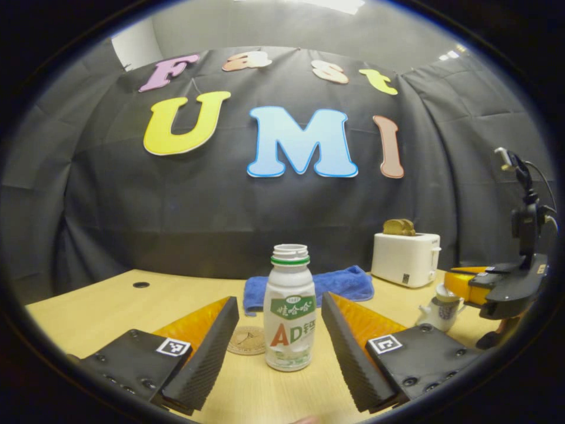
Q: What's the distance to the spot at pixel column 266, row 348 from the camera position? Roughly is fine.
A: ~184 millimeters
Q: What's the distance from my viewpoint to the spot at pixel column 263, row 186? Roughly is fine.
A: ~586 millimeters
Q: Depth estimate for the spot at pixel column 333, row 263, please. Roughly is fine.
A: ~624 millimeters
